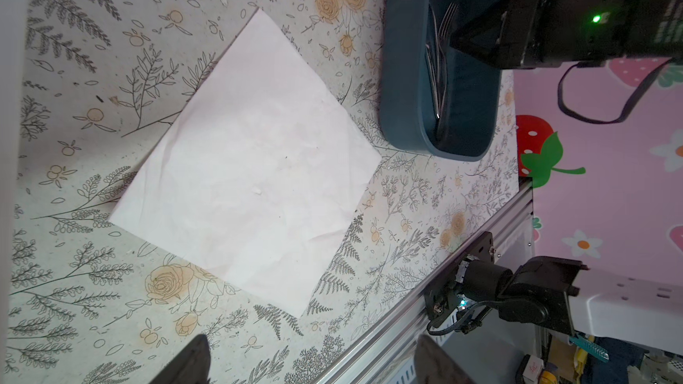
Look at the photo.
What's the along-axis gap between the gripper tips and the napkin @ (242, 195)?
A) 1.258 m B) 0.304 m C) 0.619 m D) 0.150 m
D
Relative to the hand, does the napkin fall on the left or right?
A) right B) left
B
